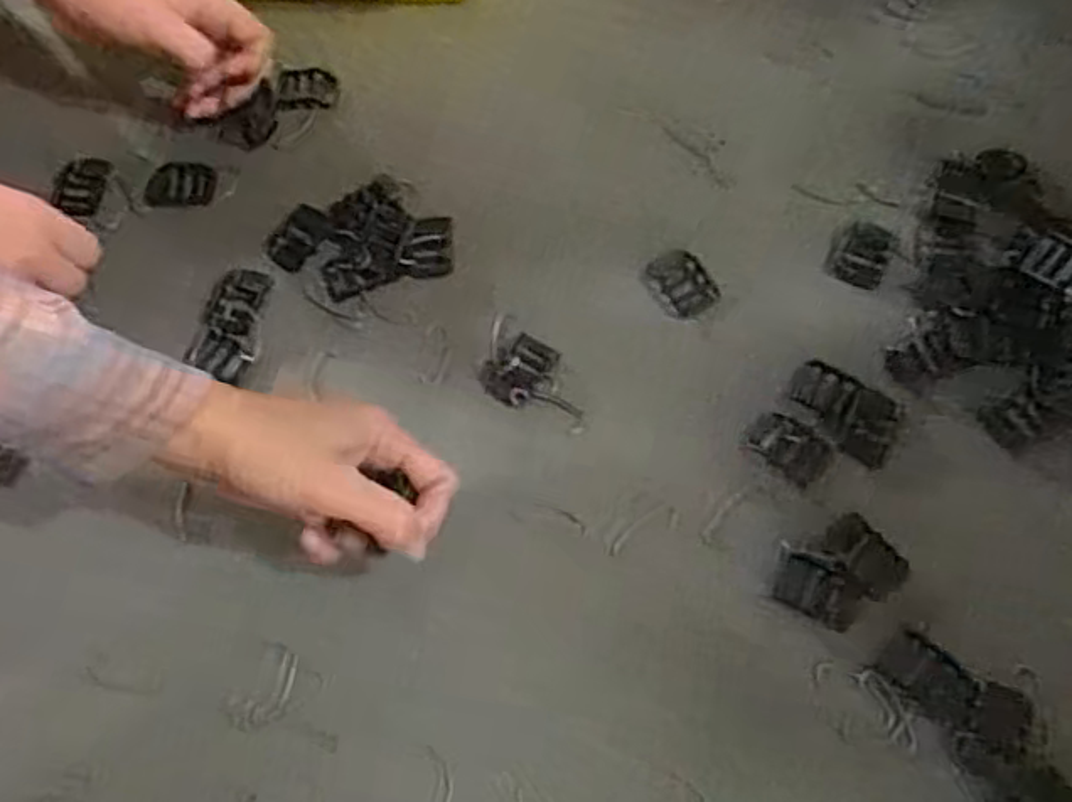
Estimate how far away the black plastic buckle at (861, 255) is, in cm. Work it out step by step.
Edge pixels: (873, 222), (848, 284)
Actual span: about 3.6 cm
Span in pixels = sqrt((873 - 848)^2 + (284 - 222)^2) = 67 px
Focal length: about 960 px
Distance from the camera = focal length * actual span / span in pixels = 960 * 3.6 / 67 = 51.6 cm
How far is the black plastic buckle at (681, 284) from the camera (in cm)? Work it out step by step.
Edge pixels: (659, 254), (703, 314)
Actual span: about 4.1 cm
Span in pixels = sqrt((703 - 659)^2 + (314 - 254)^2) = 74 px
Distance from the camera = focal length * actual span / span in pixels = 960 * 4.1 / 74 = 53.2 cm
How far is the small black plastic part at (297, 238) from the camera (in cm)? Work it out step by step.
Edge pixels: (323, 210), (274, 263)
Actual span: about 4.1 cm
Span in pixels = sqrt((323 - 274)^2 + (263 - 210)^2) = 72 px
Distance from the camera = focal length * actual span / span in pixels = 960 * 4.1 / 72 = 54.7 cm
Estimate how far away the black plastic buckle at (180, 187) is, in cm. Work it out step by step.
Edge pixels: (145, 185), (217, 185)
Actual span: about 4.2 cm
Span in pixels = 217 - 145 = 72 px
Distance from the camera = focal length * actual span / span in pixels = 960 * 4.2 / 72 = 56.0 cm
